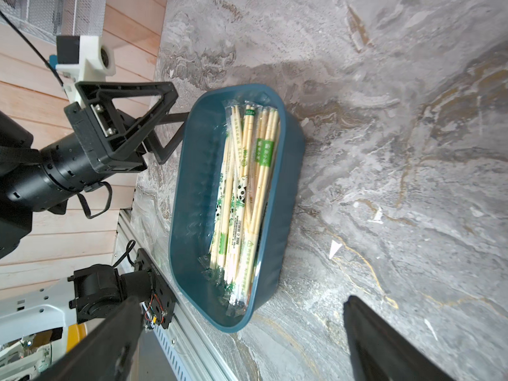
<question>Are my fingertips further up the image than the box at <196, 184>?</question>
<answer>No.</answer>
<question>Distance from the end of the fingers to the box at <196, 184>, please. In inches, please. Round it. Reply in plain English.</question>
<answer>The gap from the gripper tips to the box at <196, 184> is around 10 in.</answer>
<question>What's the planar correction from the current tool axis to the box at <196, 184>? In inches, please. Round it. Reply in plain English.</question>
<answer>The sideways and vertical offset from the gripper's axis to the box at <196, 184> is 3 in to the left and 2 in down.</answer>
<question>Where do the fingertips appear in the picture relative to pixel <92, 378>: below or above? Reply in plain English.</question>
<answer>In the picture, the fingertips are above pixel <92, 378>.</answer>
